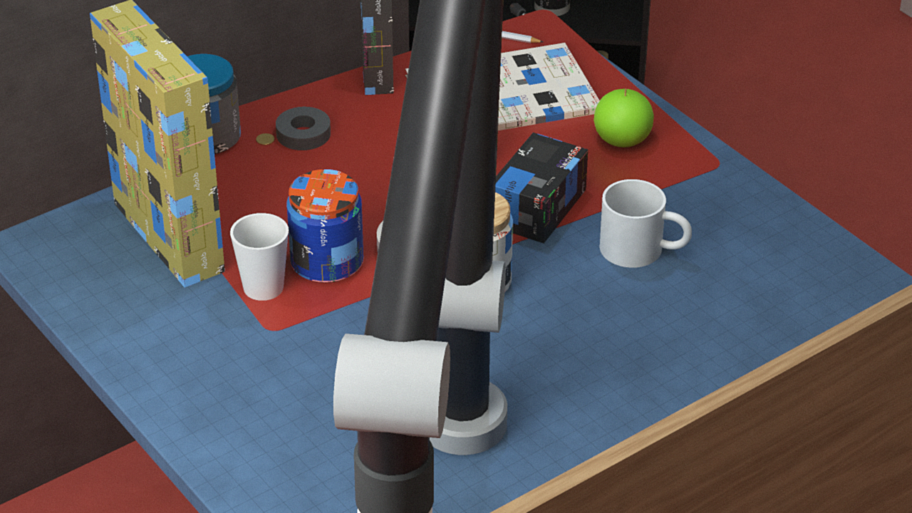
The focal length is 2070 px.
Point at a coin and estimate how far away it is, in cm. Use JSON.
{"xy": [265, 139], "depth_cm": 271.9}
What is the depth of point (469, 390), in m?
2.24
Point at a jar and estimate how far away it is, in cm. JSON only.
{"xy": [325, 226], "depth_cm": 243.5}
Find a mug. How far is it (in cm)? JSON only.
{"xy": [636, 224], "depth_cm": 247.9}
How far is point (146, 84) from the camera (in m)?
2.35
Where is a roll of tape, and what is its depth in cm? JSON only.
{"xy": [303, 136], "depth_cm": 269.5}
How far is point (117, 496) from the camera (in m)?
3.34
